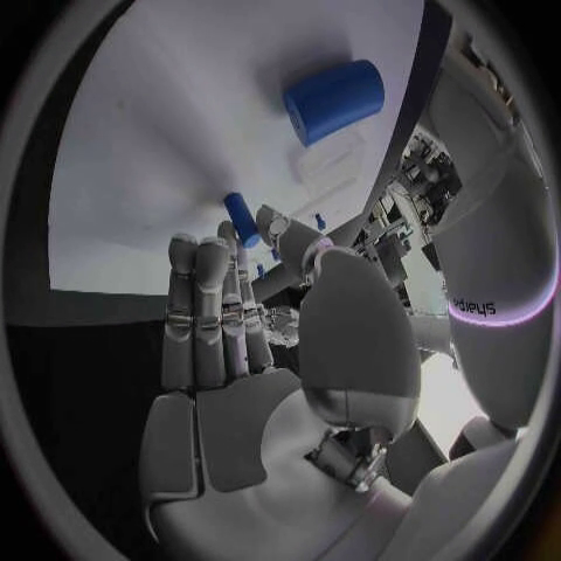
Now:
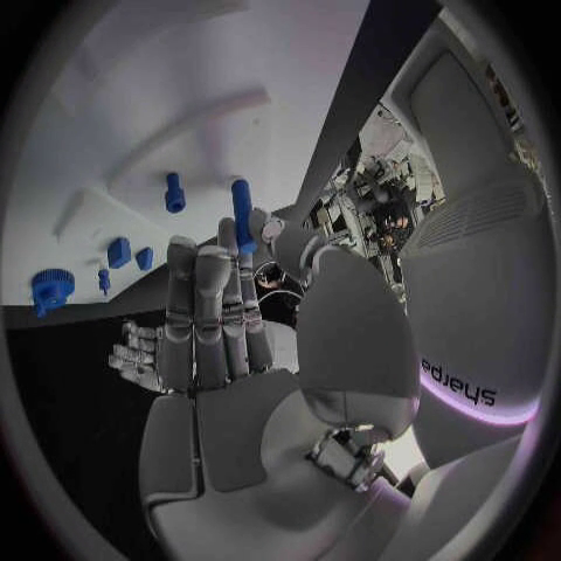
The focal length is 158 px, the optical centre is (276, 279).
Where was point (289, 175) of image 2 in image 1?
[361, 200]
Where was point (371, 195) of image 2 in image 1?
[421, 176]
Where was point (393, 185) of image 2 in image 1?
[441, 161]
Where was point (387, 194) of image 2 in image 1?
[437, 172]
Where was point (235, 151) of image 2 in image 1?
[342, 199]
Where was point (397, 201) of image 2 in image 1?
[449, 177]
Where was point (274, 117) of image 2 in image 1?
[358, 183]
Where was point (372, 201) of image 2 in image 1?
[423, 182]
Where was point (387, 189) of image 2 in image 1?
[436, 167]
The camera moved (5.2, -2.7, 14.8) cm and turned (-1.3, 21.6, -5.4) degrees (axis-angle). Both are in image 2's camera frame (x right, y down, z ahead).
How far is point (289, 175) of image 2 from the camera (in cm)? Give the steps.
Match in image 1: (361, 200)
Lens distortion: too large to triangulate
Estimated depth ≈ 15.7 cm
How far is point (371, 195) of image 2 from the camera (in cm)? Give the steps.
Match in image 1: (421, 176)
Lens distortion: too large to triangulate
Estimated depth ≈ 211.4 cm
